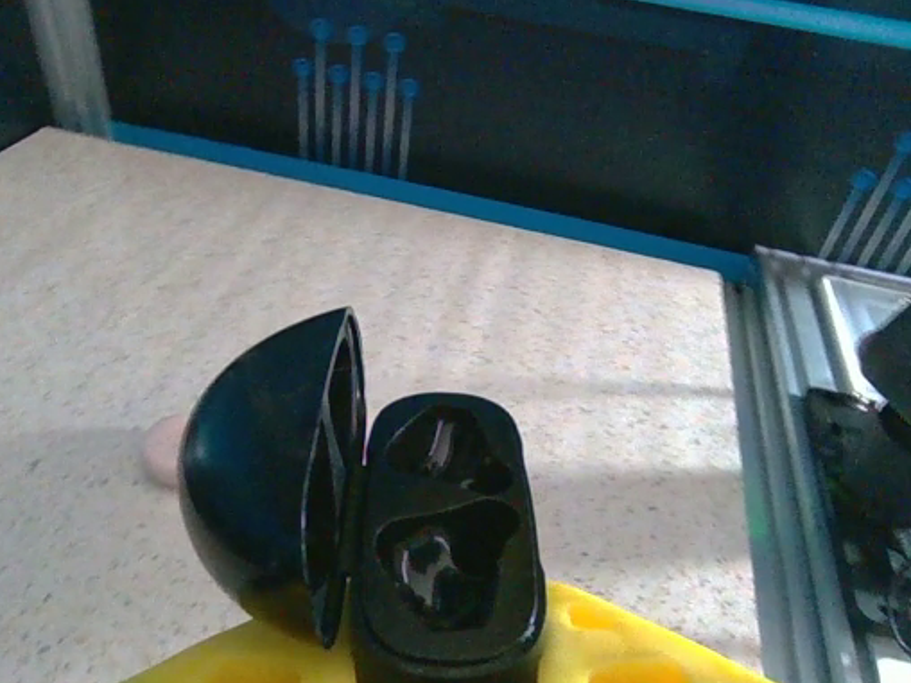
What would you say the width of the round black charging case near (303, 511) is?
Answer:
Around 44 millimetres across.
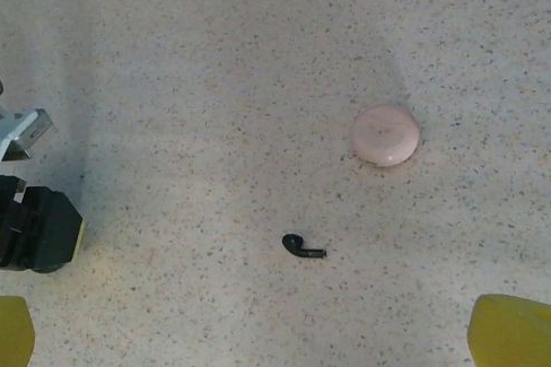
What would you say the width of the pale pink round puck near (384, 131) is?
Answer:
Around 48 millimetres across.
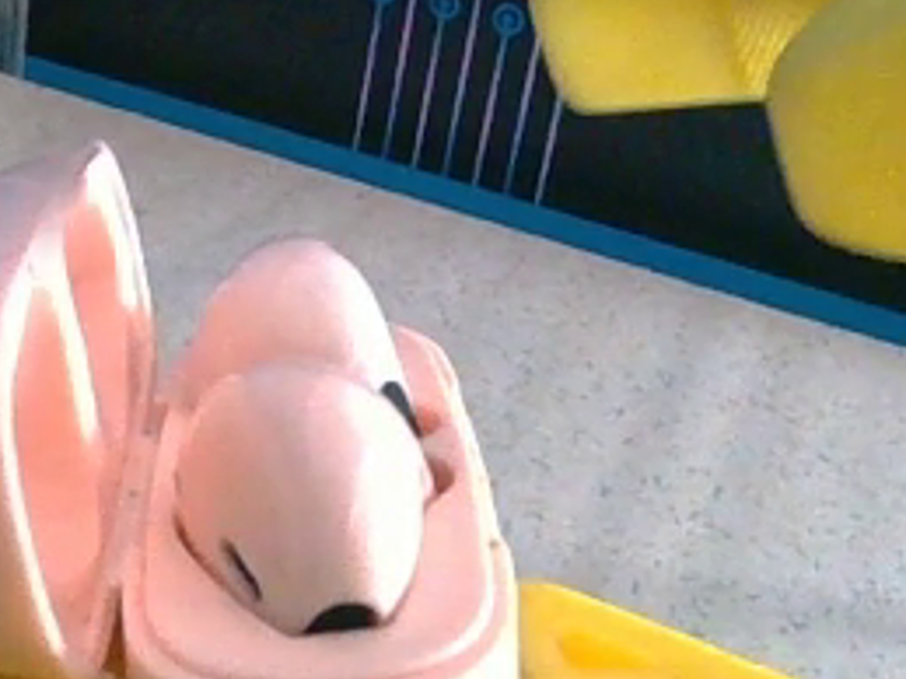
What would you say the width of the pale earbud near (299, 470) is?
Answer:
Around 13 millimetres across.
